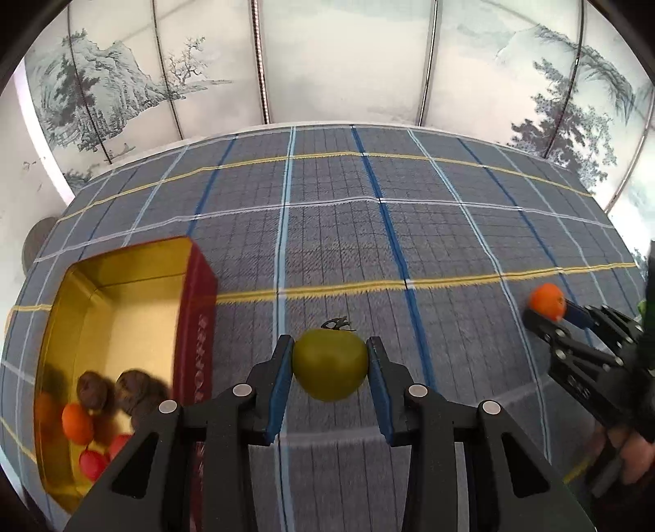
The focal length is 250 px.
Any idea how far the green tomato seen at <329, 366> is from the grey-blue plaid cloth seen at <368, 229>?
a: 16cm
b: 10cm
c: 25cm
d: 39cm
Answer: a
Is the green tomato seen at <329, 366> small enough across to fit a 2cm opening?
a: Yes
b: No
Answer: b
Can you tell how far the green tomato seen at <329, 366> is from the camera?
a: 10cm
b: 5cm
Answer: a
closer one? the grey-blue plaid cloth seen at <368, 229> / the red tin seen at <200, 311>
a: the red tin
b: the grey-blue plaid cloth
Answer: a
